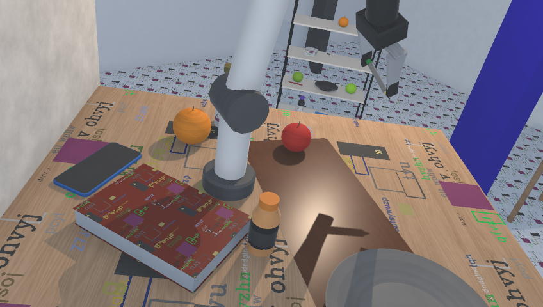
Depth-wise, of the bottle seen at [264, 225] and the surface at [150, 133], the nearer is the bottle seen at [264, 225].
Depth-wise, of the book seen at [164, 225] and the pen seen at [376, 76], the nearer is the book.
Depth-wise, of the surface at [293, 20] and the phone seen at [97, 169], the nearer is the phone seen at [97, 169].
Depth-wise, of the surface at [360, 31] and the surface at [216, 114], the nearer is the surface at [360, 31].
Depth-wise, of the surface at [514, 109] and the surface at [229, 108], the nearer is the surface at [229, 108].
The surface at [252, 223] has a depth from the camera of 25.6 inches.
